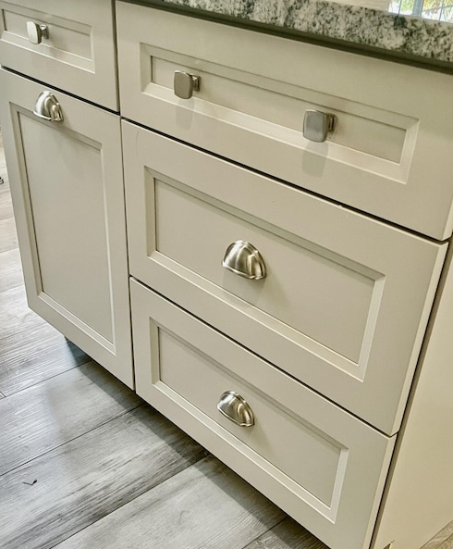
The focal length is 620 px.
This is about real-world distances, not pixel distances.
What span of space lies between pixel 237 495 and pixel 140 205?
0.57m

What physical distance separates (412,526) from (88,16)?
94cm

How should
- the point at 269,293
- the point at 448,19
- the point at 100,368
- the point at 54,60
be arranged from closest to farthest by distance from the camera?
the point at 448,19 → the point at 269,293 → the point at 54,60 → the point at 100,368

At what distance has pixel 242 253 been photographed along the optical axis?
0.86m

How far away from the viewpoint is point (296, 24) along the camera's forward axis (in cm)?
65

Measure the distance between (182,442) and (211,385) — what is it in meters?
0.27

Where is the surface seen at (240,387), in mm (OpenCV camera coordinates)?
(23, 180, 990)

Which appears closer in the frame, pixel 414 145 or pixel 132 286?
pixel 414 145

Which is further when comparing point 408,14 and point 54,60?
point 54,60

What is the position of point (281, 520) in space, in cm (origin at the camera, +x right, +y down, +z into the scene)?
(10, 44, 111)

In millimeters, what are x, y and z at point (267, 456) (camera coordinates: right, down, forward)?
(66, 293, 994)

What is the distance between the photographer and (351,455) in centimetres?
83

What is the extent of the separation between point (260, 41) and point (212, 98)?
123 millimetres

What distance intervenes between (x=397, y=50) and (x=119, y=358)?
2.79 feet

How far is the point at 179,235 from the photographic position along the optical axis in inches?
38.5

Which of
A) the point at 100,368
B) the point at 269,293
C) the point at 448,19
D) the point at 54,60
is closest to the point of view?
the point at 448,19

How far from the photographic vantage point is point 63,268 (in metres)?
1.32

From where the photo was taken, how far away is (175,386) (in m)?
1.15

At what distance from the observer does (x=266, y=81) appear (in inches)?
29.1

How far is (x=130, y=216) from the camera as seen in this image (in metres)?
1.04

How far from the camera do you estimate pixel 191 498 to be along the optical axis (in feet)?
3.76

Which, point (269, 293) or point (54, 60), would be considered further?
point (54, 60)

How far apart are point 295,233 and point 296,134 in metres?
0.12
